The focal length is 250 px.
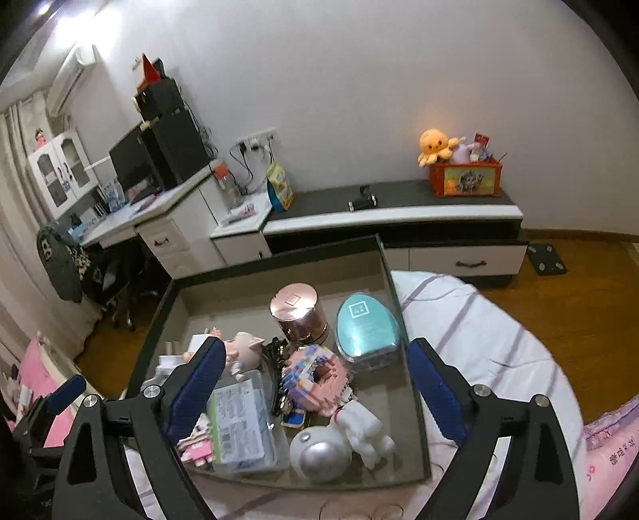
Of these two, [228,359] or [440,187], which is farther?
[440,187]

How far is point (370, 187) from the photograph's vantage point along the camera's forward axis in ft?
3.771

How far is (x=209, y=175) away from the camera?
1.161m

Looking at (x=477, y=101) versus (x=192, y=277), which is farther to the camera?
(x=477, y=101)

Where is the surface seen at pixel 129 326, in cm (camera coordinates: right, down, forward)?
(-138.4, 38.4, 143.6)

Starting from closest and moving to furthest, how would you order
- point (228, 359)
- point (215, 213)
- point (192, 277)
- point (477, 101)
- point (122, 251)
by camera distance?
point (228, 359) < point (192, 277) < point (477, 101) < point (215, 213) < point (122, 251)

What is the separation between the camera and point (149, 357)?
9.04 inches

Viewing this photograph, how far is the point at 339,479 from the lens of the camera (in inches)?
5.39

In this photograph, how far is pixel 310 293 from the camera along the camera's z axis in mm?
224

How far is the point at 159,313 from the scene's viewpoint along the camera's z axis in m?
0.266

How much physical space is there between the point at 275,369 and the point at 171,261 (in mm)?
1168

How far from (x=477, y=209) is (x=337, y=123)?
74.1cm

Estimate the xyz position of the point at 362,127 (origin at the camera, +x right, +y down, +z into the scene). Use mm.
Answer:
(227, -694, 1002)

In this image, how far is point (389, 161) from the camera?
3.575 feet

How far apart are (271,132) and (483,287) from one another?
1.315 meters

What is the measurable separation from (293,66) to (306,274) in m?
1.109

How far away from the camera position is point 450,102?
0.794 m

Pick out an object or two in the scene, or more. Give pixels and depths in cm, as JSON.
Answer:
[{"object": "silver ball", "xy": [319, 454], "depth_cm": 12.8}]
